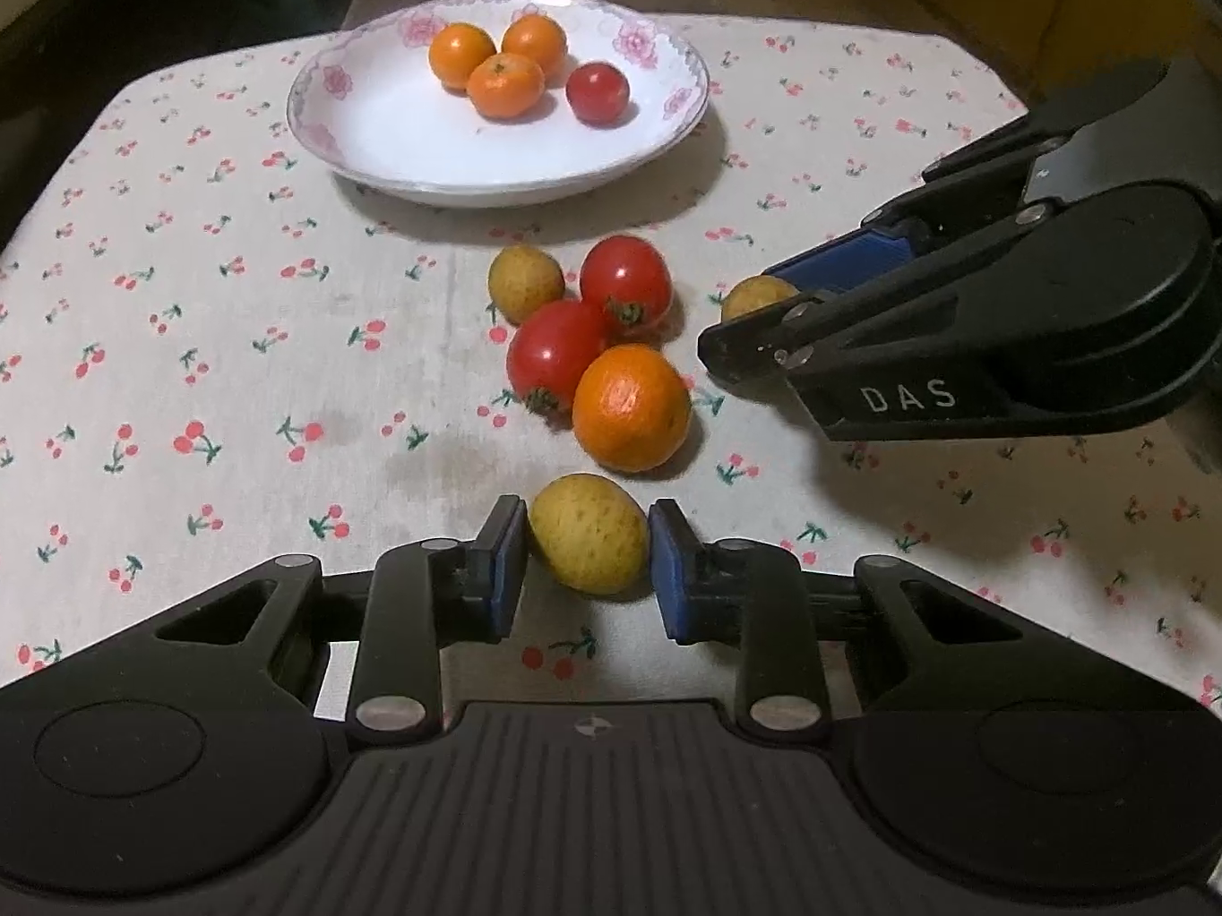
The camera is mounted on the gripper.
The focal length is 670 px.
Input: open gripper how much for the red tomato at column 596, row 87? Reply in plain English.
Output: My estimate is 2.7 centimeters.
